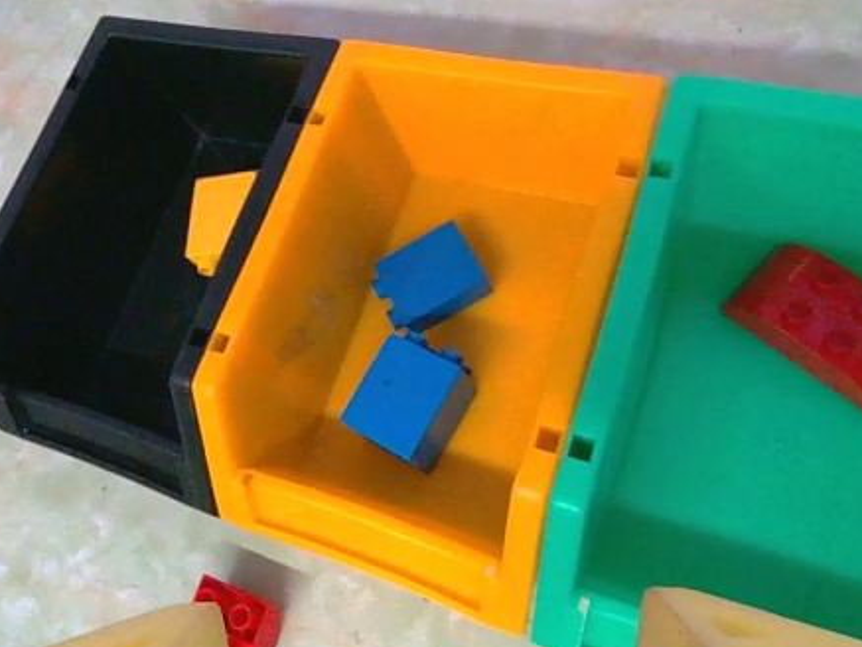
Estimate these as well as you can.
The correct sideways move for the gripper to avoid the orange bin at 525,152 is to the left.
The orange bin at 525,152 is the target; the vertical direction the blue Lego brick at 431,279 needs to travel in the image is up.
